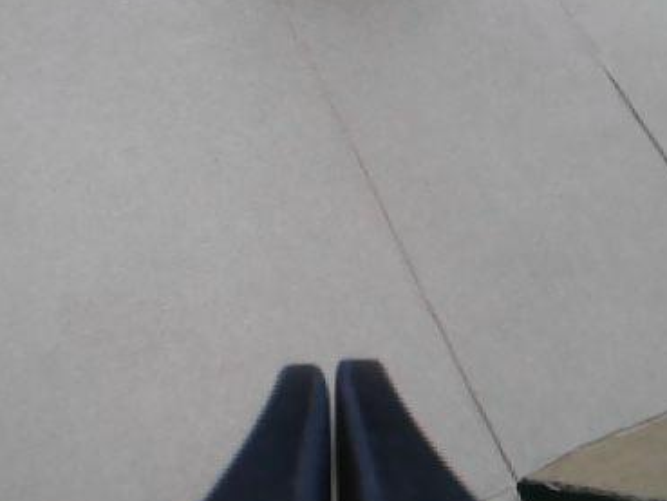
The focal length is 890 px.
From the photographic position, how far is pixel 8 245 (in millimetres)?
281

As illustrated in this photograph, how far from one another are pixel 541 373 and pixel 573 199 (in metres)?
0.068

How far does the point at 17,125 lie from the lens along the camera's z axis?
11.89 inches

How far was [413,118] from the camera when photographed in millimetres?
323

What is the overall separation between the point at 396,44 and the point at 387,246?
0.293 feet

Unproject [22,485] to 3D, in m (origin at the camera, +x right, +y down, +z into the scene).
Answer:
(-0.085, 0.064, 0.248)

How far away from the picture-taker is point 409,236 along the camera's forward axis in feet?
0.984

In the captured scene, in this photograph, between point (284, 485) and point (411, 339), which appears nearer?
point (284, 485)

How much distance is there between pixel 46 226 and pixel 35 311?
0.029m

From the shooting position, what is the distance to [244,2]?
340mm

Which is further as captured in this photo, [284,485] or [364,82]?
[364,82]

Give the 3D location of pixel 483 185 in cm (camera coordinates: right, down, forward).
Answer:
(5.3, -2.3, 31.3)

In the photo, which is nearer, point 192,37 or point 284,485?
point 284,485

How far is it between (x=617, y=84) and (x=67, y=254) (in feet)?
0.699

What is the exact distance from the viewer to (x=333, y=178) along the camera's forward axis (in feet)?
1.007

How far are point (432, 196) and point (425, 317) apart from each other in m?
0.046

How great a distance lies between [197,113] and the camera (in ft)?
1.028

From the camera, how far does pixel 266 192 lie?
11.86 inches

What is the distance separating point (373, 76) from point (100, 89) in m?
0.099

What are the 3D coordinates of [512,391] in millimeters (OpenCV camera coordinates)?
(55, 43, 278)

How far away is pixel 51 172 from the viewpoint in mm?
295
